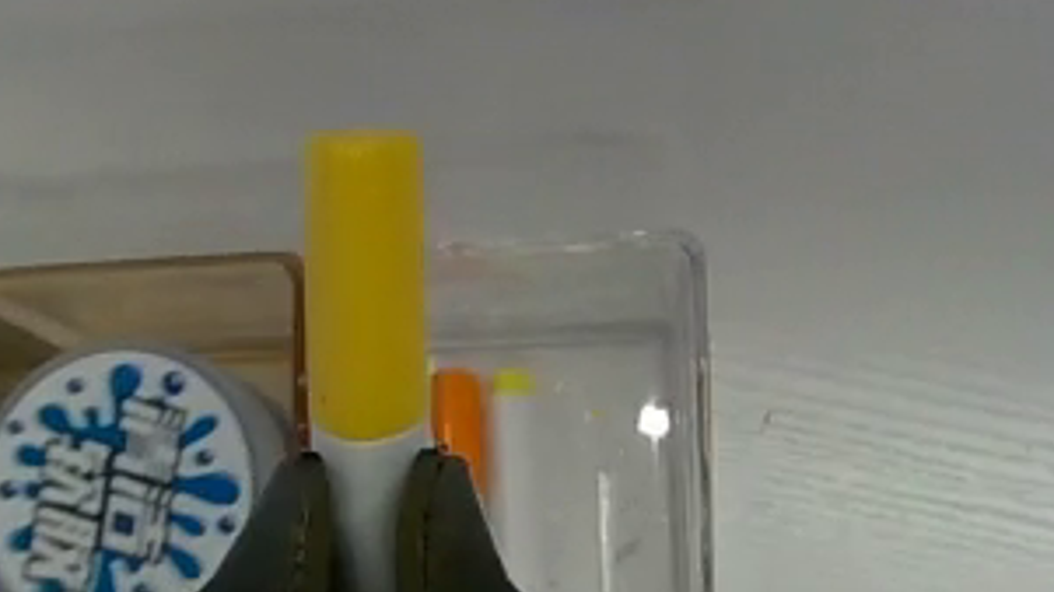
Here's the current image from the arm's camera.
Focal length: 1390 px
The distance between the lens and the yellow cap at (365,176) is 13 centimeters.
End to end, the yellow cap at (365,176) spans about 3 centimeters.
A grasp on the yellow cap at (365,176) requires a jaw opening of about 1 centimeter.
